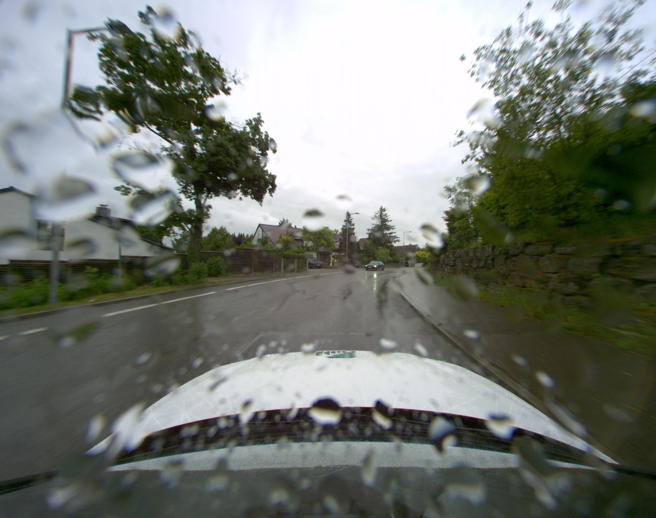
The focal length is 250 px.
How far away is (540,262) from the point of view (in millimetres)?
6465

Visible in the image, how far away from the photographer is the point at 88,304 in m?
7.00

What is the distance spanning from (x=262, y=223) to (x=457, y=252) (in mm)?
38410

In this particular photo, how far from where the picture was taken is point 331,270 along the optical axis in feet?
97.2

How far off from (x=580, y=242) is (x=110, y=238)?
87.0ft

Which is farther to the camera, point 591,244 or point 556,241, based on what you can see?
point 556,241

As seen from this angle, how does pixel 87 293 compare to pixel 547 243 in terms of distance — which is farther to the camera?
pixel 87 293

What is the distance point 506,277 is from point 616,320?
12.4 feet

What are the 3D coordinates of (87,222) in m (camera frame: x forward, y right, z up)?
(18.49, -18.47, 2.63)

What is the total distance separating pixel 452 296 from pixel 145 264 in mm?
17947

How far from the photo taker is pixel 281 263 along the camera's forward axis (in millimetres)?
23107

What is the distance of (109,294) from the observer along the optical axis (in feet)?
27.2

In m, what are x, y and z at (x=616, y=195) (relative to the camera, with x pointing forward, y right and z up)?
(7.39, 8.55, 1.85)

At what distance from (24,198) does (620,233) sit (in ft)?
96.7

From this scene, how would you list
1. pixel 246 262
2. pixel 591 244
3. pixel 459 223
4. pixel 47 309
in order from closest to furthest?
pixel 591 244 < pixel 47 309 < pixel 459 223 < pixel 246 262

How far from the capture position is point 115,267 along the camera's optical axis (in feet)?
49.3

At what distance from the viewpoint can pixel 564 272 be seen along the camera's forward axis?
18.7 feet

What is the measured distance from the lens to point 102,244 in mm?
18710

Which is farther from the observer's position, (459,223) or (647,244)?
(459,223)

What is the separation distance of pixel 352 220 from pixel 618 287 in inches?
1837

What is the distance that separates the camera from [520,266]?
7.21 meters

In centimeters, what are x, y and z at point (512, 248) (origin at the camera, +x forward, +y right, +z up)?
(775, 568, 29)

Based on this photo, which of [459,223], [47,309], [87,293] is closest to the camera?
[47,309]
